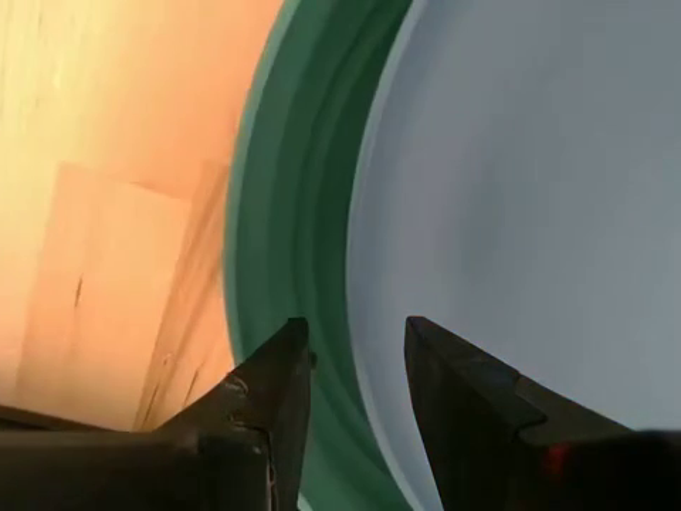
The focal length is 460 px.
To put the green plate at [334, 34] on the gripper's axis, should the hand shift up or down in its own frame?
Up.
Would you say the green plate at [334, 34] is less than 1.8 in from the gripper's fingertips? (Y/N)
N.
